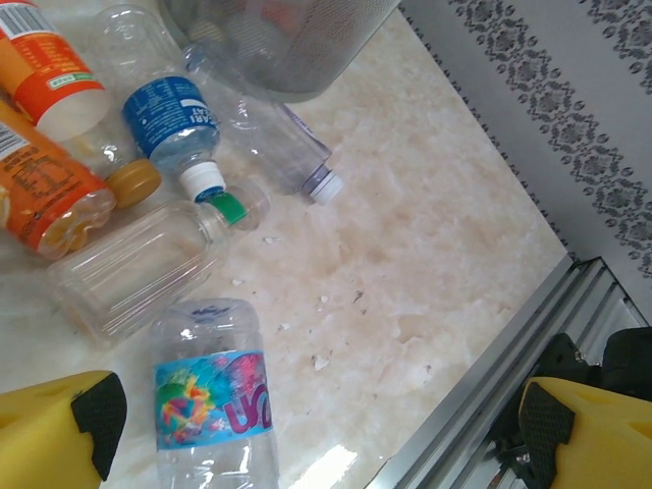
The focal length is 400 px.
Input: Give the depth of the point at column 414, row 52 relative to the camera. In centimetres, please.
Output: 61.6 centimetres.
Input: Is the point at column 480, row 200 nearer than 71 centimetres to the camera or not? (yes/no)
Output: Yes.
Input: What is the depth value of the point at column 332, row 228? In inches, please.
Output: 15.8 inches.
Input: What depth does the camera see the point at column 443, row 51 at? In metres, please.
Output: 0.699 metres.
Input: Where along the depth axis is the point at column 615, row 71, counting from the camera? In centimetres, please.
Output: 54.2 centimetres.
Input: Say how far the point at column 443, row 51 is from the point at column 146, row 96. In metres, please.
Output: 0.581 metres.
